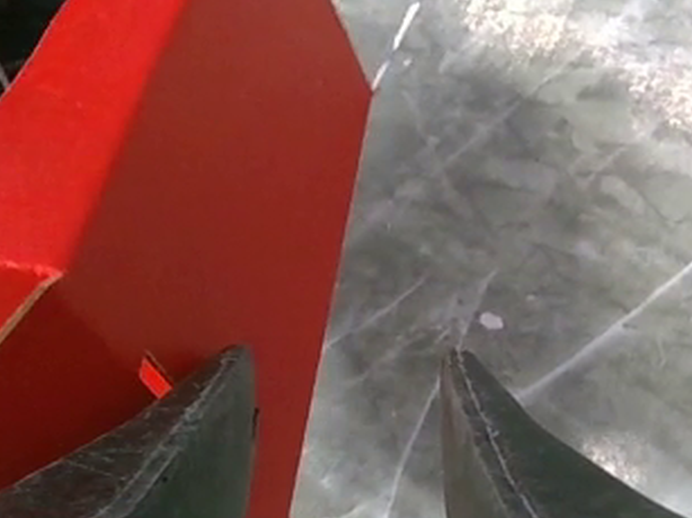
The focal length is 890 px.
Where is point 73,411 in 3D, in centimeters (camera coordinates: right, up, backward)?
(-3.7, -2.1, -12.3)

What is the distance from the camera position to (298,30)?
0.644 ft

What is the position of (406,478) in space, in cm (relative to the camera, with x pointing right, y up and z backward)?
(2.0, -7.3, -29.6)

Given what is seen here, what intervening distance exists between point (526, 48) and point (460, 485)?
20.9 cm

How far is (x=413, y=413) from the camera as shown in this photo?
29.7 cm

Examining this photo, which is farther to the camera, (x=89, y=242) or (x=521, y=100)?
(x=521, y=100)

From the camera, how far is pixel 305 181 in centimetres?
19.4

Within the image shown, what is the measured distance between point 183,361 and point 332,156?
0.082 metres

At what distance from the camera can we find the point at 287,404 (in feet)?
0.589

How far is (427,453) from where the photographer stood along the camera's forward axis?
0.959 feet

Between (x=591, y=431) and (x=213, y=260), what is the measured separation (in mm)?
155

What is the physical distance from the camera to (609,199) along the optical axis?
267 mm

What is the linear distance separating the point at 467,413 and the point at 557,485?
0.082 ft

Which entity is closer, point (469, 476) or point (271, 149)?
point (469, 476)

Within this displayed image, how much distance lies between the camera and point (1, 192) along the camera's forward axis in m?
0.126

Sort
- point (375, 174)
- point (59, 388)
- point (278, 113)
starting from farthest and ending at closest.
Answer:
1. point (375, 174)
2. point (278, 113)
3. point (59, 388)

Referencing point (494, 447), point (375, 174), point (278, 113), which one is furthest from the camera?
point (375, 174)

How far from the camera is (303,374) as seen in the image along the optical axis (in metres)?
0.188

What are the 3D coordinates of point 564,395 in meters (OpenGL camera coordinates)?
(0.067, -0.042, -0.268)

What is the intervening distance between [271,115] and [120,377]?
72 millimetres

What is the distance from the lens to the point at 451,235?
0.295 m

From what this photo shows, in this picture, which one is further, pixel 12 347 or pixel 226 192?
pixel 226 192

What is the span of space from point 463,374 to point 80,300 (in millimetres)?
54
